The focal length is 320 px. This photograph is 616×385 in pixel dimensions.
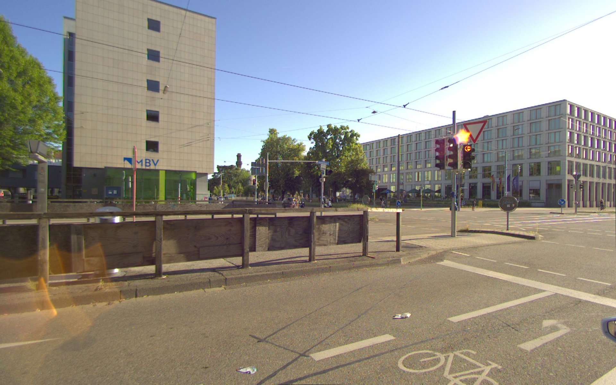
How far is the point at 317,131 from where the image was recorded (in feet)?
215

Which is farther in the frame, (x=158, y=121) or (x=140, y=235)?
(x=158, y=121)

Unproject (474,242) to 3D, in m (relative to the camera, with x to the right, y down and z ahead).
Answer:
(5.09, 1.42, 9.76)

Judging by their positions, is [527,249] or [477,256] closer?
[477,256]

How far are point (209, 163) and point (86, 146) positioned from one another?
41.0ft

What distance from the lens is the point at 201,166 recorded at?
3844cm

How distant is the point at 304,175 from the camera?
72.2 metres

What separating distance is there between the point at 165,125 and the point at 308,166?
3816 centimetres

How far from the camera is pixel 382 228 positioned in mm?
13987

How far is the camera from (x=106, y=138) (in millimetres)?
33537

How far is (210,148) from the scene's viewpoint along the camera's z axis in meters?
39.0

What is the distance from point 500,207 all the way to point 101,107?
37213 mm

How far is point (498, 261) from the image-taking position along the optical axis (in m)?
7.41

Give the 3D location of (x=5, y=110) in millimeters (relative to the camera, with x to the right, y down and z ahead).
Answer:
(-21946, -5823, 22765)

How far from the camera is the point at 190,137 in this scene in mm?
37796

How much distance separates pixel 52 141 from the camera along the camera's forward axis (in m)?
29.1

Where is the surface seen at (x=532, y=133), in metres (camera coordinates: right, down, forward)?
(52.81, -13.91, 74.98)

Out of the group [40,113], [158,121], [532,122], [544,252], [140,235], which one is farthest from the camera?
[532,122]

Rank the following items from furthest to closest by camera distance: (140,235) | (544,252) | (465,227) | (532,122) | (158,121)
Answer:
(532,122), (158,121), (465,227), (544,252), (140,235)

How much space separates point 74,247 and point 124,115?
117 ft

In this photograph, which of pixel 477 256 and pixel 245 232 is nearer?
pixel 245 232

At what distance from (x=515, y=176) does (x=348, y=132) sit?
39787 millimetres

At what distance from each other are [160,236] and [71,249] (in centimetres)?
115
